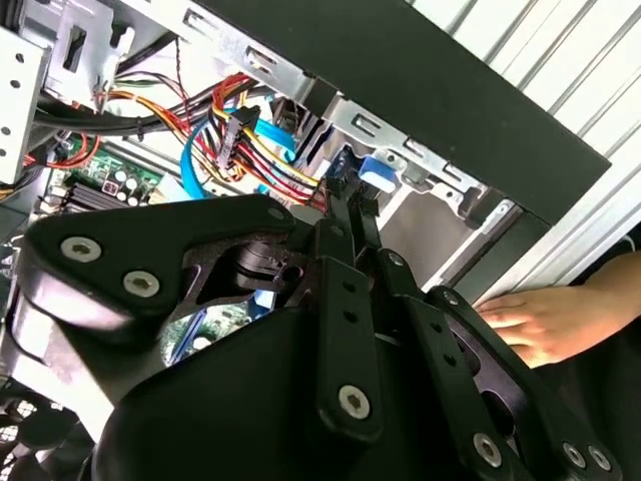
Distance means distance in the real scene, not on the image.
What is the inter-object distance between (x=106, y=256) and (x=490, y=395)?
0.098m

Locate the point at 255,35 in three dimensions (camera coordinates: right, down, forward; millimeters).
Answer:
(-21, -69, 134)

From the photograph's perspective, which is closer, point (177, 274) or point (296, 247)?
point (177, 274)

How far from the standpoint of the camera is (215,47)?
13.9 cm

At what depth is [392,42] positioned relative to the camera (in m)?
0.138

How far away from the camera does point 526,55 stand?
0.313 metres

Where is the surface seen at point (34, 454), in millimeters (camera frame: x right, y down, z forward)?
(-236, 179, 326)

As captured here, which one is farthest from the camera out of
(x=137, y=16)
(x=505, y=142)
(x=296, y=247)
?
(x=137, y=16)

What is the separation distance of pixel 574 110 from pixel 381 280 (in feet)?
1.058

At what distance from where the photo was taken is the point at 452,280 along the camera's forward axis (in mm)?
205

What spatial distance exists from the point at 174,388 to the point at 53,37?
1.003 feet

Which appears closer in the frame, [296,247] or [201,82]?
[296,247]

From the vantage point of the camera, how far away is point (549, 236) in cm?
41.2

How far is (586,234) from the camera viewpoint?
16.29 inches

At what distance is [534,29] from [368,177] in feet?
0.765

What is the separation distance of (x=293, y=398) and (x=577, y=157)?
6.44 inches

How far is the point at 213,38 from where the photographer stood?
137 mm

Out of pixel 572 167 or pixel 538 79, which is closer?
pixel 572 167

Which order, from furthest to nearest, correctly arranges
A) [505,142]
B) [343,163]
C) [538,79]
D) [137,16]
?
[538,79]
[137,16]
[343,163]
[505,142]

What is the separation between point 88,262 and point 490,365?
0.319 feet

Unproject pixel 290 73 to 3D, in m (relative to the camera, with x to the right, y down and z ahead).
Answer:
(-0.010, -0.060, 0.145)

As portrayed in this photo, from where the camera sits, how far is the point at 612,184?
381 millimetres

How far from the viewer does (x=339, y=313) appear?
0.082 m
